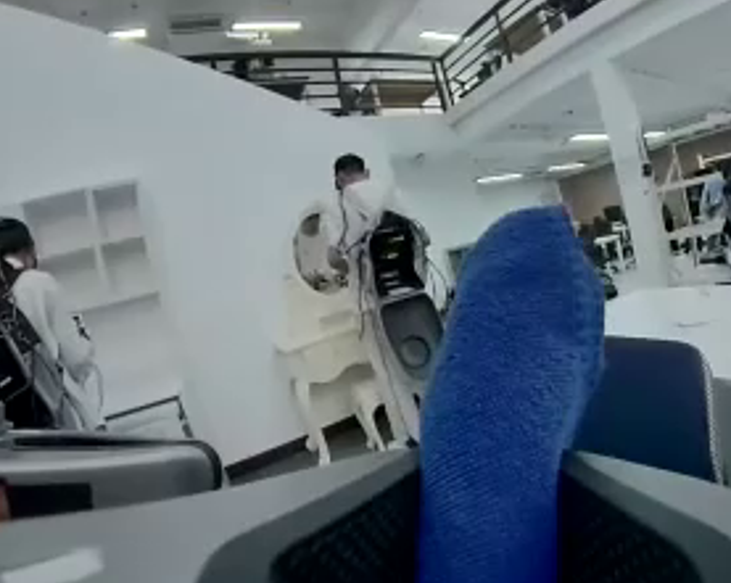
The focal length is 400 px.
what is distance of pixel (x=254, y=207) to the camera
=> 2.67 metres.
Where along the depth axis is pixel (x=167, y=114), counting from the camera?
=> About 2.45 metres from the camera.
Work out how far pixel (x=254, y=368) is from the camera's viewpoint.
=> About 2.63 metres from the camera.
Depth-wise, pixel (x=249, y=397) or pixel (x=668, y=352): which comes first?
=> Pixel (x=668, y=352), by the look of it.
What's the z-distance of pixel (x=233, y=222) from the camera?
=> That's 2.62 metres.
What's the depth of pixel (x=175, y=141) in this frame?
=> About 2.48 metres from the camera.
